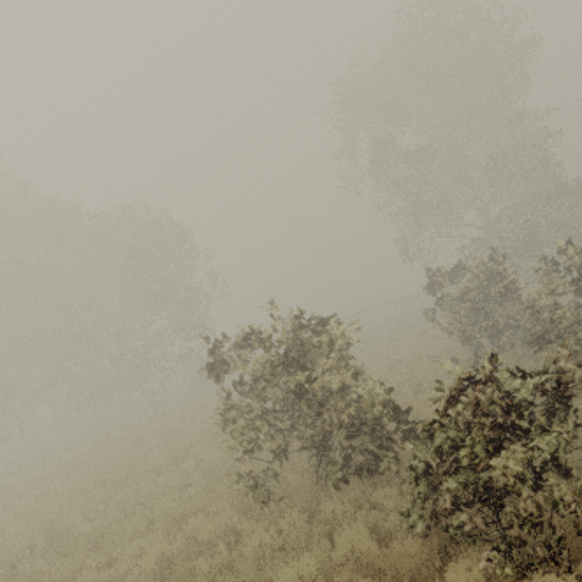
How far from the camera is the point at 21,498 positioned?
17387 mm

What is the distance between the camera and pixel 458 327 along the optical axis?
60.1 feet

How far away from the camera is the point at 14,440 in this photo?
113ft

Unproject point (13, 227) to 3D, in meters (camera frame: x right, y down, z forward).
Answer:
(-15.95, -3.63, 30.46)

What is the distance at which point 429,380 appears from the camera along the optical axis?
17923 mm

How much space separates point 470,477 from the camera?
267 inches

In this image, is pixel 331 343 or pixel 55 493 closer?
pixel 331 343

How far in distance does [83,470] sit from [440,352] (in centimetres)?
1313

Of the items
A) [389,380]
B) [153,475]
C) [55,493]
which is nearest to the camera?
[153,475]

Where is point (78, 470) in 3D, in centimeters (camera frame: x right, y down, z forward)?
(-753, 617, 1981)

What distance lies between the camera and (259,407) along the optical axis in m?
10.4

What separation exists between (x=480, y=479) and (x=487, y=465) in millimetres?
699

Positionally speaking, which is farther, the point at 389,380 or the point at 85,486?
the point at 389,380

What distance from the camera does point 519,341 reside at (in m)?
17.2

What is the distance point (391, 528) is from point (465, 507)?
1444 millimetres

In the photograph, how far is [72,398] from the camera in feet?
106

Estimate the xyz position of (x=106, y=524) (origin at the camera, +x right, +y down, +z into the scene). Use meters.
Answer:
(-3.96, 4.86, 12.16)

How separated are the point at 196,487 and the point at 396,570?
6668mm

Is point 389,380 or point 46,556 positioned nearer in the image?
point 46,556

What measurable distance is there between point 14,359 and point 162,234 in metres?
11.2

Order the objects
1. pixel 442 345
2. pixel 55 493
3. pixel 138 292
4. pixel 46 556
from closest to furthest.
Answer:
1. pixel 46 556
2. pixel 55 493
3. pixel 442 345
4. pixel 138 292
